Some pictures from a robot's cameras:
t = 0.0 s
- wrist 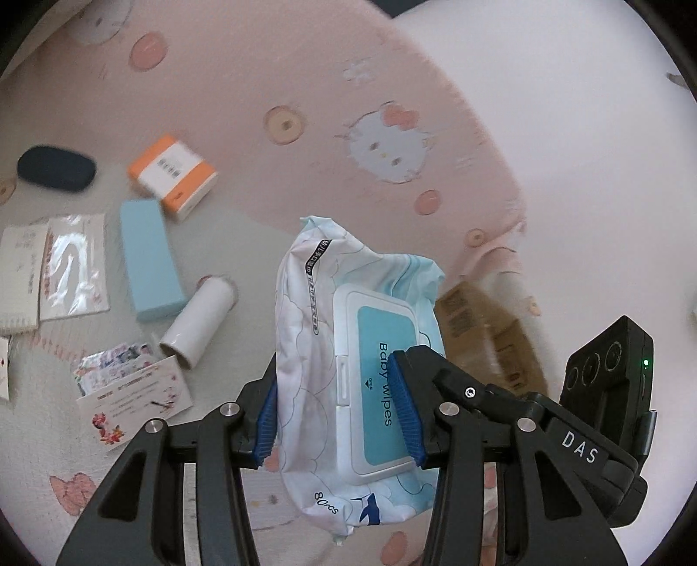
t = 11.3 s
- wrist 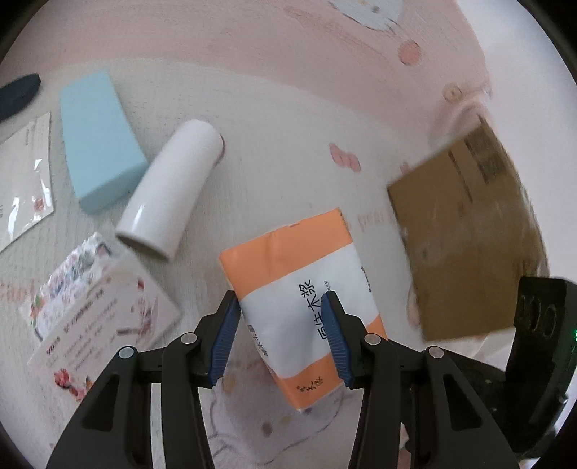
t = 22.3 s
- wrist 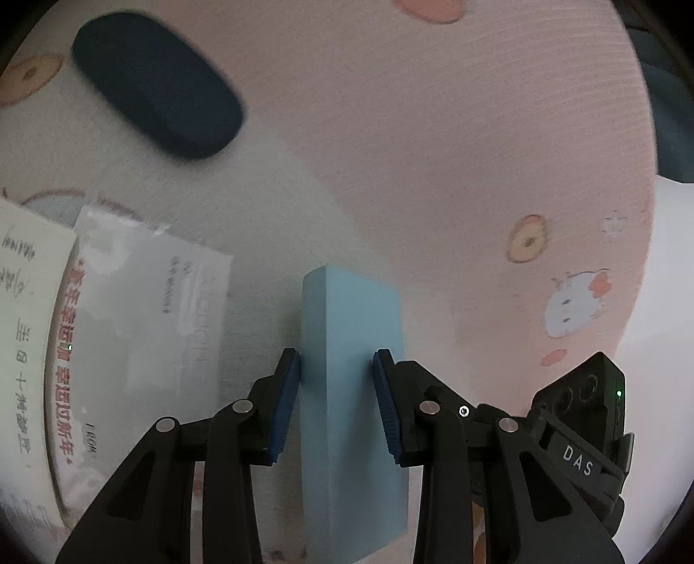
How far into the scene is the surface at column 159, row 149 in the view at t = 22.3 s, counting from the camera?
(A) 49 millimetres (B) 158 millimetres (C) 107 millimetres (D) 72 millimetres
(C)
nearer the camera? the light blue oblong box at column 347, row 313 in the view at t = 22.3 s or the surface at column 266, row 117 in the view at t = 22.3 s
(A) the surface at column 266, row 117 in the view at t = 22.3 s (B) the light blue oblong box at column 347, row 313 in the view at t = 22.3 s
(B)
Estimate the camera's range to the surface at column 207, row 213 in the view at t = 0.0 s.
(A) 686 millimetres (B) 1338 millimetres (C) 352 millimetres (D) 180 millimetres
(C)
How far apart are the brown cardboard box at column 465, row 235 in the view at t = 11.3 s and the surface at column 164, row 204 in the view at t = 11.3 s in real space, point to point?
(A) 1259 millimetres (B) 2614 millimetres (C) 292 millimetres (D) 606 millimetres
(C)
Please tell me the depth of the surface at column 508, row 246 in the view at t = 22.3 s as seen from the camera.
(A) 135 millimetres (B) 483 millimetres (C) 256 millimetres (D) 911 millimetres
(C)
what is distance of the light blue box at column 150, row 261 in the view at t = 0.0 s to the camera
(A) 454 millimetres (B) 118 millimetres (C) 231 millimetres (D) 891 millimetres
(C)
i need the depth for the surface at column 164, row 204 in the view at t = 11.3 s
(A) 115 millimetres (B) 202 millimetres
(A)
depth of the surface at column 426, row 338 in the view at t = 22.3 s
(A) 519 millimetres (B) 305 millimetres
(B)
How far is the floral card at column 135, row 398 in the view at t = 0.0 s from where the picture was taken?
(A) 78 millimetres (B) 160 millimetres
(B)
